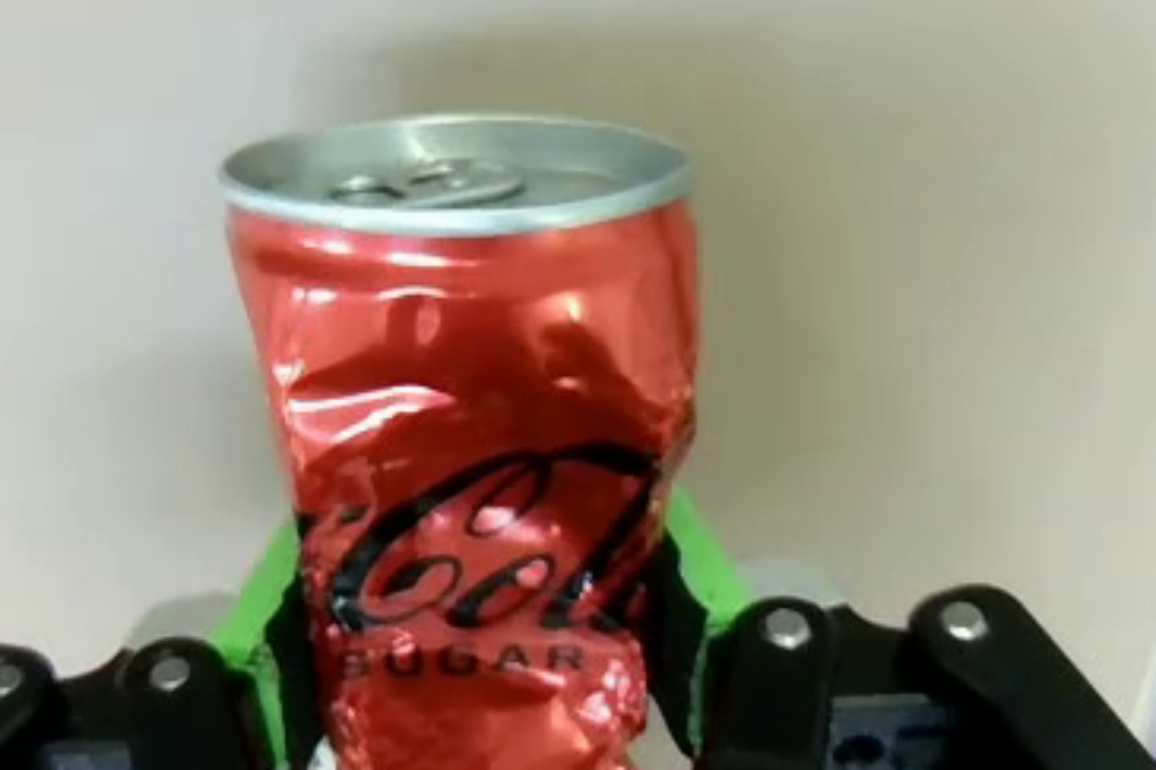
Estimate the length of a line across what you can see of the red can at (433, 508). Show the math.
Physical size ≈ 4.0 cm
Opposite edges: (298, 522), (666, 485)
Apparent size = √((666 - 298)² + (522 - 485)²) = 370 px
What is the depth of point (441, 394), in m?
0.116
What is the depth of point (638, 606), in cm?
12.5
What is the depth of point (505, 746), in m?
0.120
